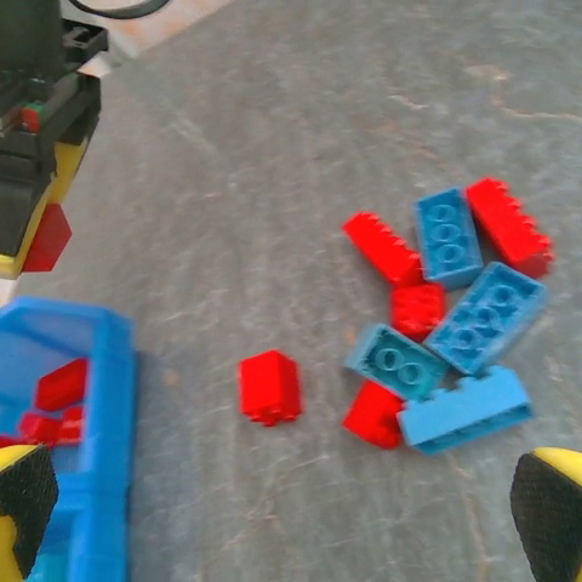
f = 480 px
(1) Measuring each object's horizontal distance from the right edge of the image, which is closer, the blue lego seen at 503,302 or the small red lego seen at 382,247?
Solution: the blue lego
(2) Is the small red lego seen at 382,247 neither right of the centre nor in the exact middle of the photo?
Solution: no
